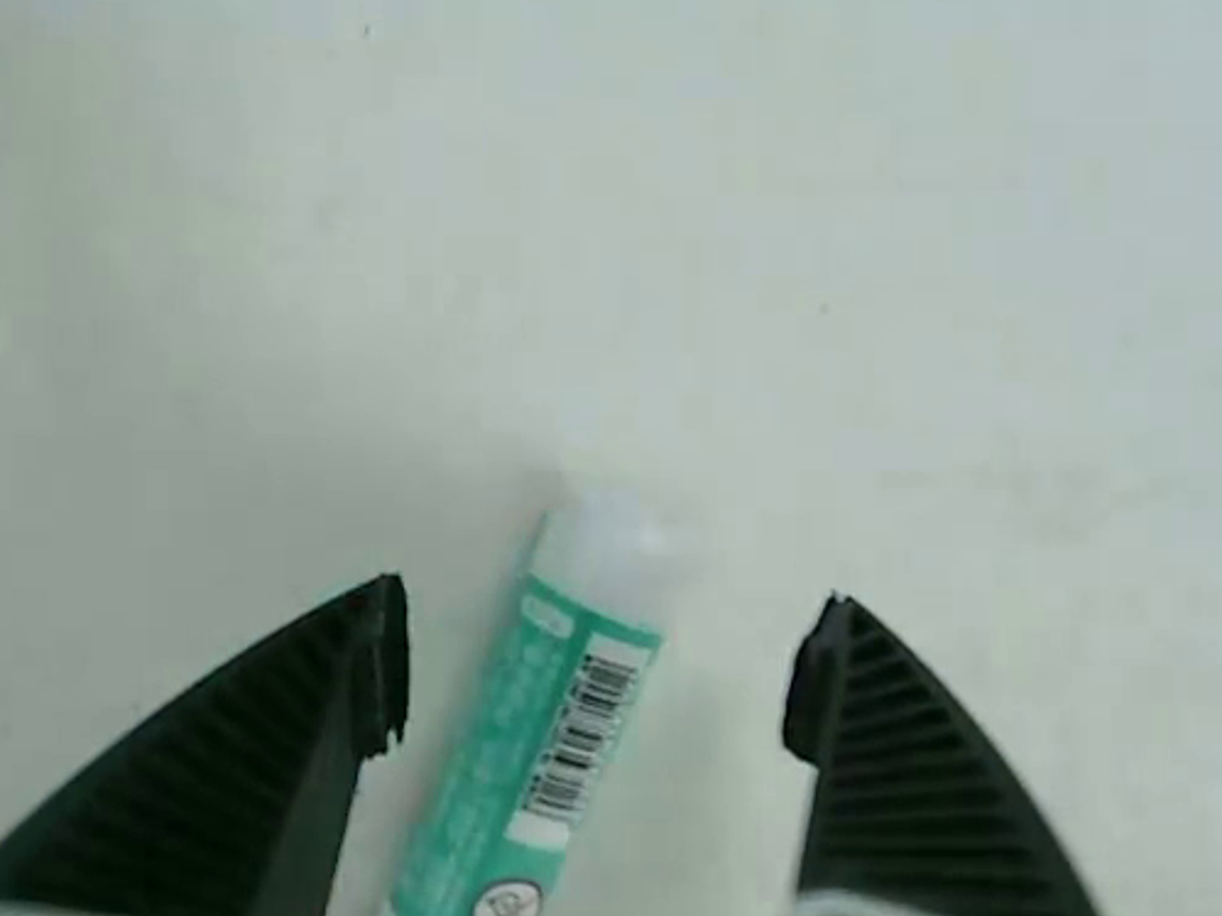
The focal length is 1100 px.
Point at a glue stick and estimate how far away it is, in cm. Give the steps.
Location: (566, 669)
Edge pixels: (458, 744), (592, 800)
Size in the image = √((592 - 458)² + (800 - 744)²) = 145 px
True size ≈ 1.9 cm
Depth = focal length · true size / size in the image = 1100 · 1.9 / 145 = 14.4 cm
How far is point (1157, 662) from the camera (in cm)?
14.2
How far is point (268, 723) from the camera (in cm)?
10.7
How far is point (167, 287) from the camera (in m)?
0.18
